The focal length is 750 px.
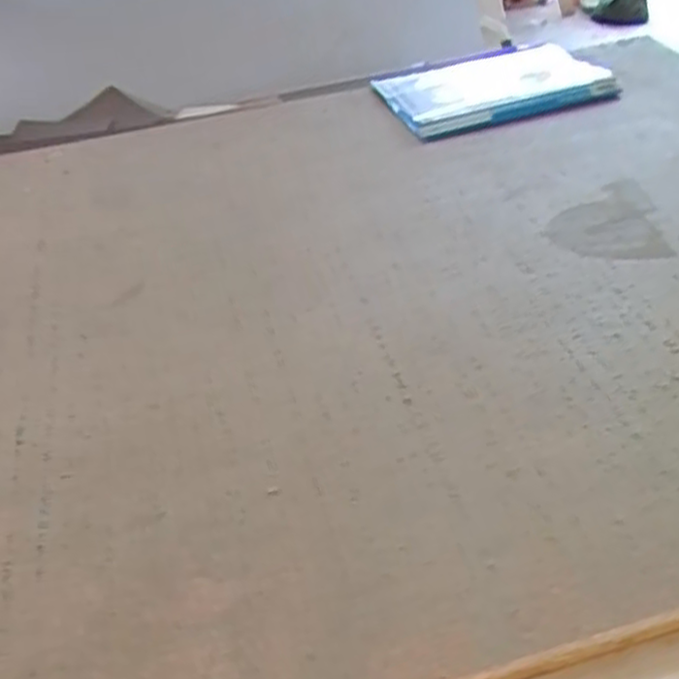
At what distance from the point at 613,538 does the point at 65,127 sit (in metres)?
2.259

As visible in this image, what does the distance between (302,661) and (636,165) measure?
78.2 centimetres

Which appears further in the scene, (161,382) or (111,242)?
(111,242)

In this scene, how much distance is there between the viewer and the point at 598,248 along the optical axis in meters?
0.874

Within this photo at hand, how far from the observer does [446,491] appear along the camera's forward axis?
2.128 feet

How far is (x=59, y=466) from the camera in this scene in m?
0.701

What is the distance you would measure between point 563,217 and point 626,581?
20.03 inches

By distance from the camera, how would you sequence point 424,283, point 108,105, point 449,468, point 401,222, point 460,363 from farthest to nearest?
point 108,105, point 401,222, point 424,283, point 460,363, point 449,468

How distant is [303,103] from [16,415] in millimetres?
786

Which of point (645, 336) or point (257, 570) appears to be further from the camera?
point (645, 336)

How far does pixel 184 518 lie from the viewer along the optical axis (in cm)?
63.2

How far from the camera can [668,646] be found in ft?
1.625

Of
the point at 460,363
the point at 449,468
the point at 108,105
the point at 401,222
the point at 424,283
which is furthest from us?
the point at 108,105

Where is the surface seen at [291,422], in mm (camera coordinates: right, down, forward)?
(-46, 80, 722)

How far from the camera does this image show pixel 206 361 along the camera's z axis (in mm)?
814

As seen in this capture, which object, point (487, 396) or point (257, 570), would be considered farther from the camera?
point (487, 396)

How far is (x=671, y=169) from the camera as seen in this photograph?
0.988 metres

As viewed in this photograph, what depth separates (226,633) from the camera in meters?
0.554

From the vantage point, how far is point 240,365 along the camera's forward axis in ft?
2.636

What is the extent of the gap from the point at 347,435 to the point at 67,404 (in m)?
0.290

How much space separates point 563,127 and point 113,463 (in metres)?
0.794

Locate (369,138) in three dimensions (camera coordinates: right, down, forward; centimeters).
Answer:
(4.4, -29.9, 111.1)

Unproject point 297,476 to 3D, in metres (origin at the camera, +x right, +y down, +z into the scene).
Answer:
(-0.038, 0.123, 0.667)
